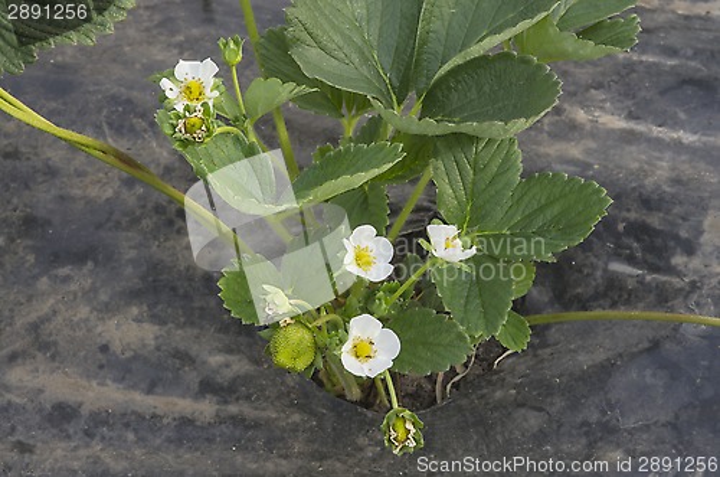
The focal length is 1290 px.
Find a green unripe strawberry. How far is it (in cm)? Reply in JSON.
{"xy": [293, 348], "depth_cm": 55.6}
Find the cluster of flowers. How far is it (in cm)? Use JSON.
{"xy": [192, 100], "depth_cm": 56.4}
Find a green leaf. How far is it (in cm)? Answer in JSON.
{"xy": [493, 92], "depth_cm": 60.4}
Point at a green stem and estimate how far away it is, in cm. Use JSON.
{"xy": [244, 111], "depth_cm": 59.3}
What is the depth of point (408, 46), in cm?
62.1
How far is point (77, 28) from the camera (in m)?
0.631
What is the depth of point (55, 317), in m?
0.738
